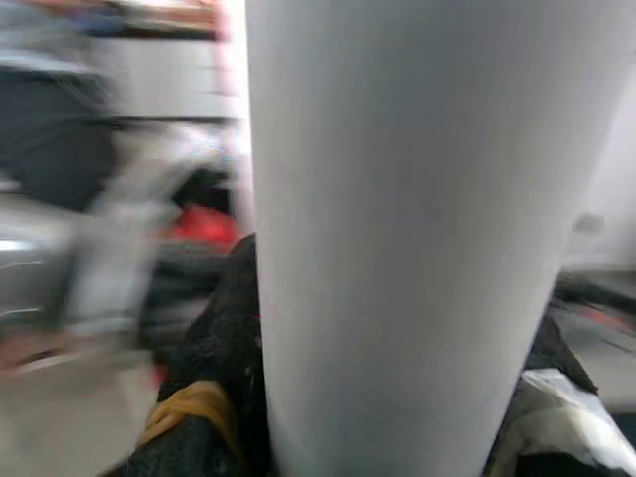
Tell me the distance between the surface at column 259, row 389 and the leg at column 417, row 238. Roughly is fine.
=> 4 centimetres
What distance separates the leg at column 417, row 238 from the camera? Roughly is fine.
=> 5 centimetres
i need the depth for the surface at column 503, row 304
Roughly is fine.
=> 5 centimetres
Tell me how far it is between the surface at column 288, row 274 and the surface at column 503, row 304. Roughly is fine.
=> 3 centimetres
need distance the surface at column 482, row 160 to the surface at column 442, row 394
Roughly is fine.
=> 3 centimetres
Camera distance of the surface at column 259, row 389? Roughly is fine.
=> 7 centimetres
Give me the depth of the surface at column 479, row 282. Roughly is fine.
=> 5 centimetres
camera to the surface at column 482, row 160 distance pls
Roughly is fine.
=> 5 centimetres
